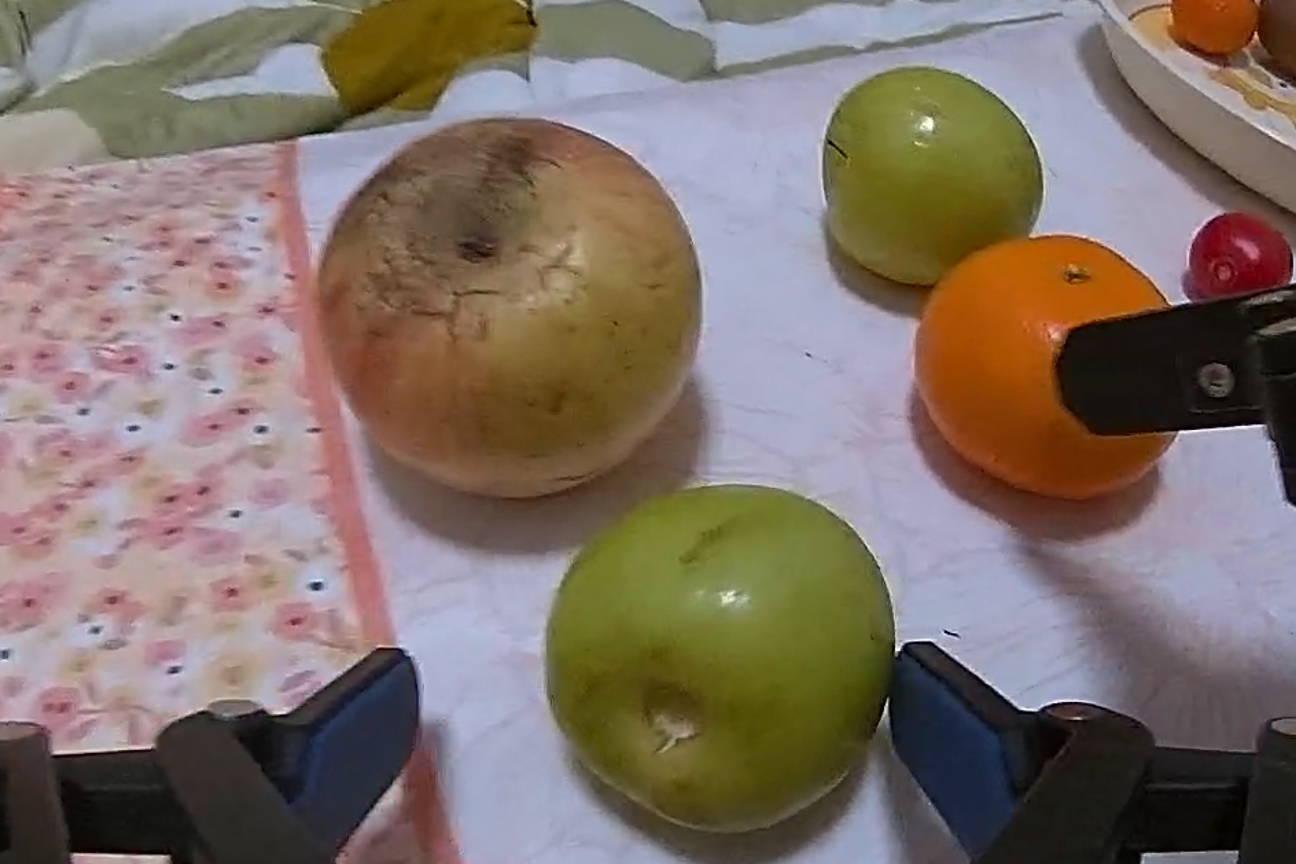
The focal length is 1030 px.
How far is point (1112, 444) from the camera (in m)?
0.183
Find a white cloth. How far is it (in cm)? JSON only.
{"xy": [1276, 644], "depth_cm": 18.4}
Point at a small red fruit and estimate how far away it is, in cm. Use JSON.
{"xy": [1237, 256], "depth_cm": 23.6}
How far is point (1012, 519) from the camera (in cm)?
20.4
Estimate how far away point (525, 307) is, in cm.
16.5
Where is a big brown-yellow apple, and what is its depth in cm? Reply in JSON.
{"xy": [514, 308], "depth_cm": 16.5}
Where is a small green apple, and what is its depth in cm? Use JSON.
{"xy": [720, 658], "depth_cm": 13.5}
